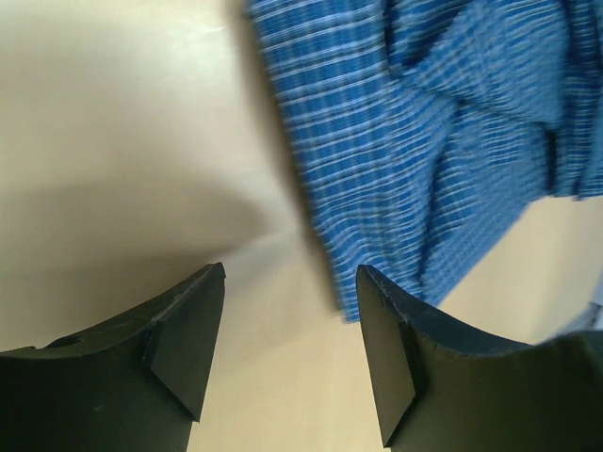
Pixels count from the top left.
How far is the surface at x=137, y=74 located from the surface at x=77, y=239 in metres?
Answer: 0.056 m
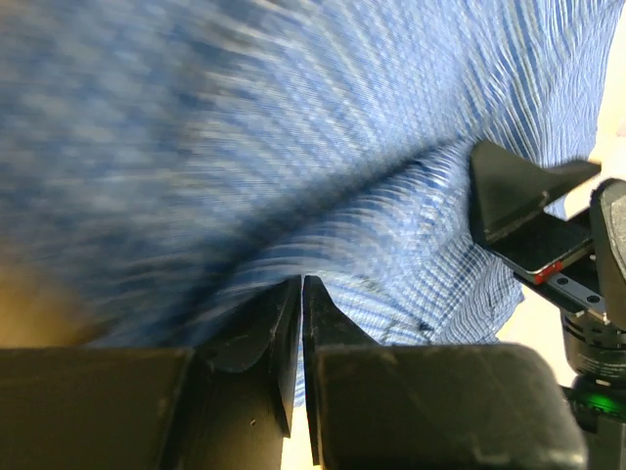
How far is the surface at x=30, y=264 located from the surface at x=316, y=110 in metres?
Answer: 0.096 m
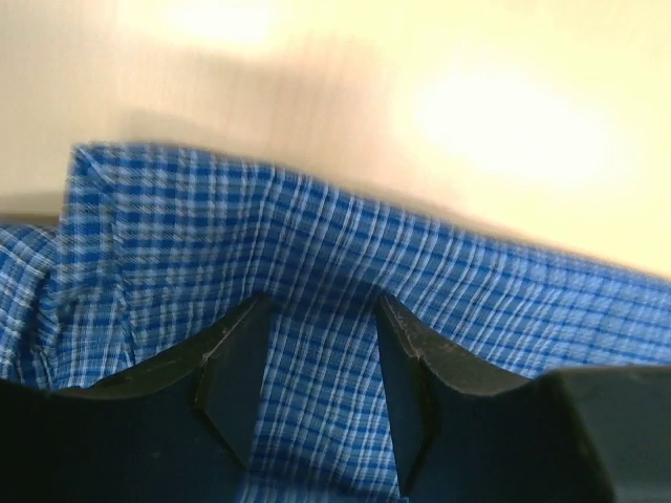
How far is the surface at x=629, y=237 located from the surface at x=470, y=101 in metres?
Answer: 0.087 m
